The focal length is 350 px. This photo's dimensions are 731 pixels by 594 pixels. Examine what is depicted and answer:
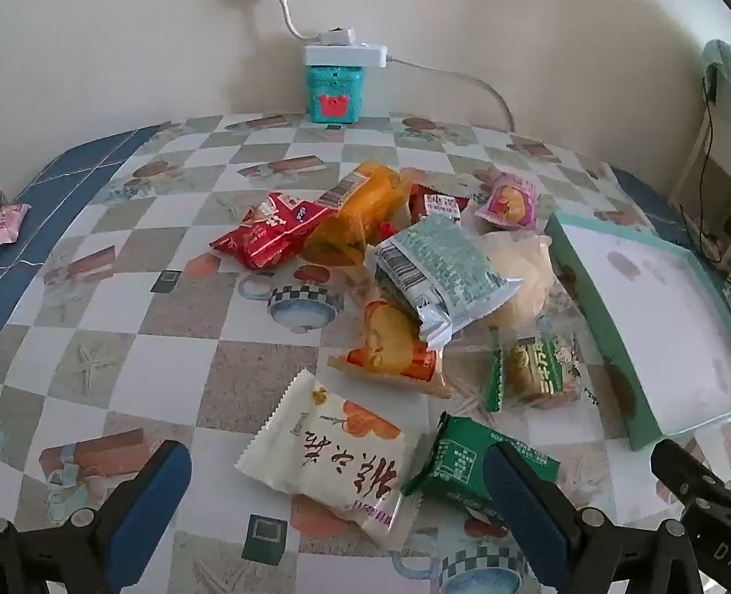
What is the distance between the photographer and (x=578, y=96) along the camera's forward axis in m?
0.472

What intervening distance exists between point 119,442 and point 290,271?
0.173 meters

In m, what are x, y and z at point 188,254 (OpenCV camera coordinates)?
(-0.150, -0.041, 0.268)

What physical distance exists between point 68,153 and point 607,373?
0.912m

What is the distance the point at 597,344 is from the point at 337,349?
0.700ft

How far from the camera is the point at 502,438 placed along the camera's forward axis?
0.531 ft

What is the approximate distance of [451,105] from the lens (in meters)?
0.519

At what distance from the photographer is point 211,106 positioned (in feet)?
1.642

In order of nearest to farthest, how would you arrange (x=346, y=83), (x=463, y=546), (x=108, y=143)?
(x=463, y=546) → (x=346, y=83) → (x=108, y=143)

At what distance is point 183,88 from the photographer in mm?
468

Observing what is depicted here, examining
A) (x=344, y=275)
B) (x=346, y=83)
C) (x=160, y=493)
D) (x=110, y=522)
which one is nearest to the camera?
(x=110, y=522)

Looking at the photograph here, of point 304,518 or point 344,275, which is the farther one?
point 344,275

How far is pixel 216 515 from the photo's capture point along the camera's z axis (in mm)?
140

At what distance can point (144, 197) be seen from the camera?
33.0 centimetres

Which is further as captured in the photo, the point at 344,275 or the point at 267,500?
the point at 344,275

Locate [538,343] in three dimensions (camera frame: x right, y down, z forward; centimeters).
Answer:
(11.5, 2.7, 20.8)

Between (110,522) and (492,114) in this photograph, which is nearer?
(110,522)

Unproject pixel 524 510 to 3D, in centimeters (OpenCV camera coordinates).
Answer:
(4.6, 5.6, 7.5)

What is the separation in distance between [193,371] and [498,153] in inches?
19.08

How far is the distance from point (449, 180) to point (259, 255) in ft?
0.836

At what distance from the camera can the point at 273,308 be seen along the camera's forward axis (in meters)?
0.235

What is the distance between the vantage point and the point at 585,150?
549 mm

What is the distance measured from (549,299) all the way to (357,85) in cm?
40.2
